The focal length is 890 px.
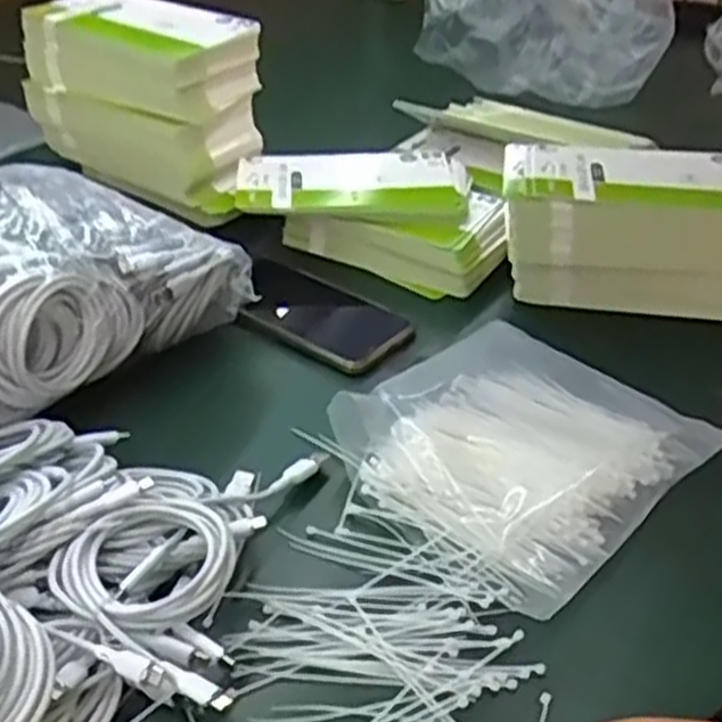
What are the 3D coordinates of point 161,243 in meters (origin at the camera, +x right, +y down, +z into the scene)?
(-0.127, -0.075, 0.587)

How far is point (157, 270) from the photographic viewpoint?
57.2 centimetres

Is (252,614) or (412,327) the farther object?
(412,327)

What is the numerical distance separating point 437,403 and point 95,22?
407 mm

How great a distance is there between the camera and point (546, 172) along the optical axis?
65.2 centimetres

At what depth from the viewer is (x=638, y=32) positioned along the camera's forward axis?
971 millimetres

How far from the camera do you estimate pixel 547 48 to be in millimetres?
1014

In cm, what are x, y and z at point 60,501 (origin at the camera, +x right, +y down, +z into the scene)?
(-14.9, 7.0, 45.0)

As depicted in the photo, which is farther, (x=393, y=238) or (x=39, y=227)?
(x=393, y=238)

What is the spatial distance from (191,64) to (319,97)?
770 millimetres

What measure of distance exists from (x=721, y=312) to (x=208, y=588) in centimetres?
44.2

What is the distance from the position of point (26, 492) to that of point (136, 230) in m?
0.20

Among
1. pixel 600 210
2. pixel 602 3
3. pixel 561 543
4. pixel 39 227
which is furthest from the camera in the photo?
pixel 602 3

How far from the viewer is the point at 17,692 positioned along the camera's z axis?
0.38 meters

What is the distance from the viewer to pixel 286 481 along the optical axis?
0.52 metres

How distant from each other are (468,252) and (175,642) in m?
0.40

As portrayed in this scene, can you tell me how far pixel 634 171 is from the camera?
658mm

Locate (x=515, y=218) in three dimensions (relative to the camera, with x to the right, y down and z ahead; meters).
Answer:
(0.109, -0.101, 0.635)

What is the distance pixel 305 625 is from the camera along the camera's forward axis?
453 mm

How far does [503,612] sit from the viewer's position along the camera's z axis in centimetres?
45.5

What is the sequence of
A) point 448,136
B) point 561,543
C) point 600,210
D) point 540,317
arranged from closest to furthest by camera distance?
point 561,543 → point 600,210 → point 540,317 → point 448,136

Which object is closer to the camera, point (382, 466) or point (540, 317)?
point (382, 466)

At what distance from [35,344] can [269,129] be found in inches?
42.68
